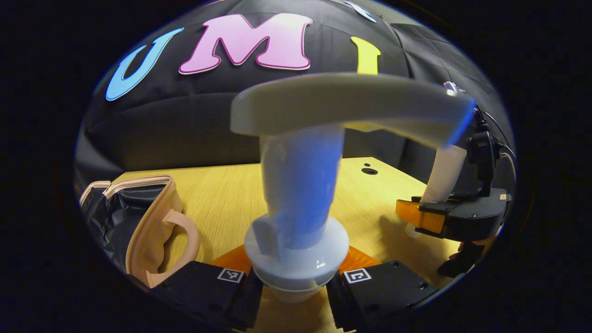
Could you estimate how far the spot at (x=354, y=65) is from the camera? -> approx. 32.5 cm
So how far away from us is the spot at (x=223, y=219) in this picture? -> approx. 21.2 cm
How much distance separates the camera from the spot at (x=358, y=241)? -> approx. 18.4 cm
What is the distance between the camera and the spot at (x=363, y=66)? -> approx. 34.8 cm
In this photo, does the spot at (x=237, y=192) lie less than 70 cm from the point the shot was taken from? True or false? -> true
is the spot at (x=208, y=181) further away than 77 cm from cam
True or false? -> false
